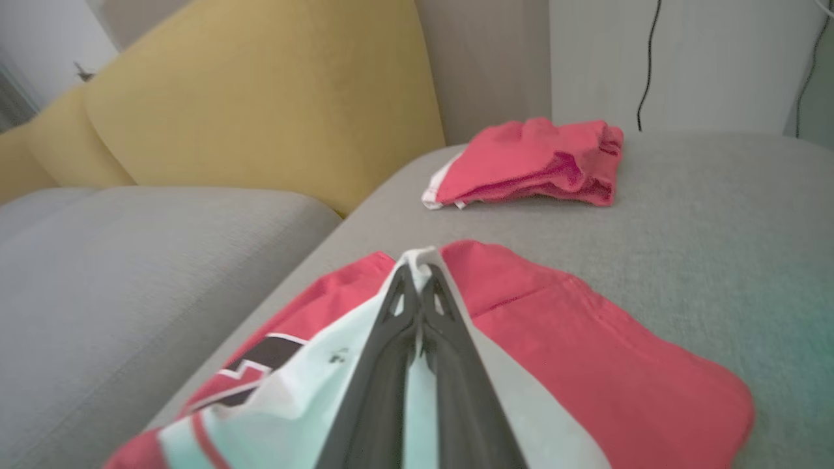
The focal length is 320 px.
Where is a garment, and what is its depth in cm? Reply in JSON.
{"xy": [522, 160], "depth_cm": 26.2}
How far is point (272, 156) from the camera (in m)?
0.603
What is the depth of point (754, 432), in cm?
12.1
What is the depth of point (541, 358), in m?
0.158
